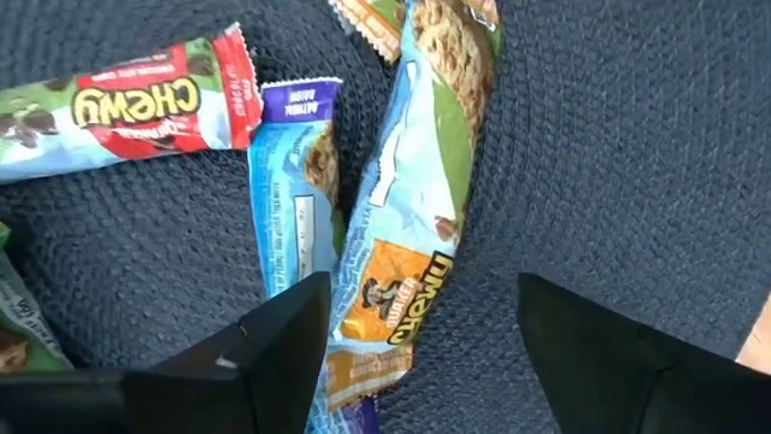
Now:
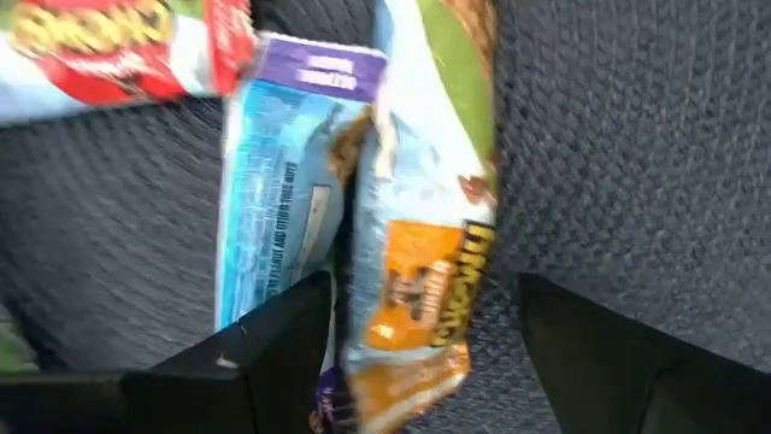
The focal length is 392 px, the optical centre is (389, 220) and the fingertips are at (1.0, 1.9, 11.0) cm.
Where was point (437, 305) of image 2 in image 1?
[401, 311]
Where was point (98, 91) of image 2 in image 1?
[136, 148]
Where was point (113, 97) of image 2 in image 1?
[148, 152]
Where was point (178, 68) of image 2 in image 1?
[202, 130]
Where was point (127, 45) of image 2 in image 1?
[162, 114]
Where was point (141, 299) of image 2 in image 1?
[167, 316]
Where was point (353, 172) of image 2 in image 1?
[346, 193]
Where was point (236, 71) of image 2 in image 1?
[250, 131]
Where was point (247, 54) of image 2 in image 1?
[258, 117]
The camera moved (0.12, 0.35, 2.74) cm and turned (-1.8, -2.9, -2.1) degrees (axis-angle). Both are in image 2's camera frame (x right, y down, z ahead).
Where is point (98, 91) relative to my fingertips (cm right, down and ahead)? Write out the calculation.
Same point in image 1: (136, 148)
Lens distortion: small
Corrected for the turn = (136, 148) rotated by (1.8, 2.9, 2.1) degrees = (165, 129)
Parallax in x = 165 - 98 = 67 px
Pixels from centre = 165 - 389 = -224 px
Depth = (focal length * move right - pixels from centre * move ahead) / parallax = (392 * 0.12 - (-224) * 2.74) / 67 = (47.04 - (-613.76)) / 67 = 660.8 / 67 = 9.9 cm
Right of the camera = (x - centre x) * depth / focal length = (98 - 389) * 9.9 / 392 = -7.3 cm
Down from the camera = (y - centre y) * depth / focal length = (91 - 220) * 9.9 / 392 = -3.3 cm
From the fingertips = (right, down, depth) - fingertips = (-7.3, -3.3, 9.9) - (1.0, 1.9, 11.0) = (-8.3, -5.2, -1.1) cm
Would the fingertips close on that exact spot? no
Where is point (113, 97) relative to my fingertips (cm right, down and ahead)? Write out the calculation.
Same point in image 1: (148, 152)
Lens distortion: small
Corrected for the turn = (148, 152) rotated by (1.8, 2.9, 2.1) degrees = (176, 133)
Parallax in x = 176 - 113 = 63 px
Pixels from centre = 176 - 389 = -213 px
Depth = (focal length * move right - pixels from centre * move ahead) / parallax = (392 * 0.12 - (-213) * 2.74) / 63 = (47.04 - (-583.62)) / 63 = 630.66 / 63 = 10.0 cm
Right of the camera = (x - centre x) * depth / focal length = (113 - 389) * 10.0 / 392 = -7.0 cm
Down from the camera = (y - centre y) * depth / focal length = (97 - 220) * 10.0 / 392 = -3.1 cm
From the fingertips = (right, down, depth) - fingertips = (-7.0, -3.1, 10.0) - (1.0, 1.9, 11.0) = (-8.0, -5.0, -1.0) cm
Would the fingertips close on that exact spot? no
